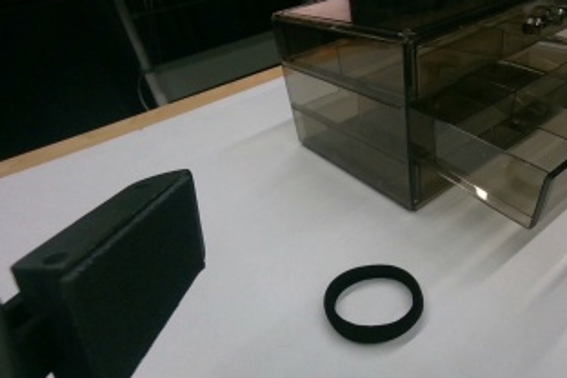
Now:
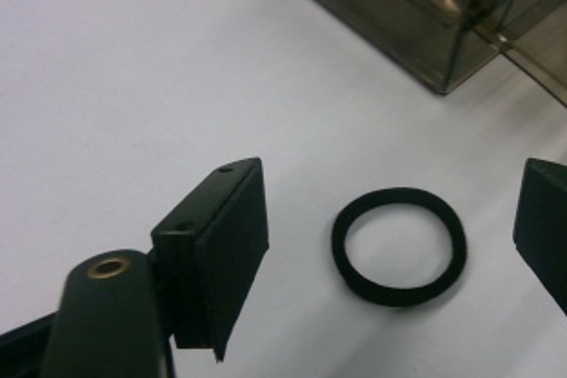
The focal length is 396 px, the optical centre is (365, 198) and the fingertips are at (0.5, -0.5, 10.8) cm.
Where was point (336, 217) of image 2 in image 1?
[329, 284]
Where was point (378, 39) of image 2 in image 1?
[369, 180]
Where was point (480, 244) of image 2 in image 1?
[436, 302]
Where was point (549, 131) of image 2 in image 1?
[493, 229]
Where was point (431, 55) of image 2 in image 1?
[400, 184]
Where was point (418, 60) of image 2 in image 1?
[395, 189]
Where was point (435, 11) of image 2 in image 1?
[394, 154]
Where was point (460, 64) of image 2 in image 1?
[421, 188]
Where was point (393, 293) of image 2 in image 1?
[365, 329]
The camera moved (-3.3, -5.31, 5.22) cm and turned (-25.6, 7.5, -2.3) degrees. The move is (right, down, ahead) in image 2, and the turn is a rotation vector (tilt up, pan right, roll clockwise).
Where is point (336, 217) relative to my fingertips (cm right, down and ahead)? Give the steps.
Same point in image 1: (329, 284)
Lens distortion: small
With the camera's turn undone = (329, 284) rotated by (25.6, -7.5, 2.3) degrees = (275, 101)
Parallax in y = 101 - 217 = -116 px
Pixels from centre = 101 - 198 = -97 px
Depth = (focal length × move down - pixels from centre × move ahead) / parallax = (396 × (-5.31) - (-97) × 5.22) / (-116) = (-2102.76 - (-506.34)) / (-116) = -1596.42 / (-116) = 13.8 cm
Right of the camera = (x - centre x) × depth / focal length = (336 - 365) × 13.8 / 396 = -1.0 cm
Down from the camera = (y - centre y) × depth / focal length = (217 - 198) × 13.8 / 396 = 0.7 cm
From the fingertips = (right, down, depth) - fingertips = (-1.0, 0.7, 13.8) - (0.5, -0.5, 10.8) = (-1.5, 1.2, 3.0) cm
Between the fingers? no
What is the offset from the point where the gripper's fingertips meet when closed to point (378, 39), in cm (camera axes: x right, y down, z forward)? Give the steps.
Same point in image 1: (369, 180)
Lens distortion: small
With the camera's turn undone = (369, 180) rotated by (25.6, -7.5, 2.3) degrees = (318, -16)
Parallax in x = 318 - 378 = -60 px
Pixels from centre = 318 - 365 = -47 px
Depth = (focal length × move right - pixels from centre × move ahead) / parallax = (396 × (-3.3) - (-47) × 5.22) / (-60) = (-1306.8 - (-245.34)) / (-60) = -1061.46 / (-60) = 17.7 cm
Right of the camera = (x - centre x) × depth / focal length = (378 - 365) × 17.7 / 396 = 0.6 cm
Down from the camera = (y - centre y) × depth / focal length = (39 - 198) × 17.7 / 396 = -7.1 cm
From the fingertips = (right, down, depth) - fingertips = (0.6, -7.1, 17.7) - (0.5, -0.5, 10.8) = (0.1, -6.6, 6.9) cm
Between the fingers? no
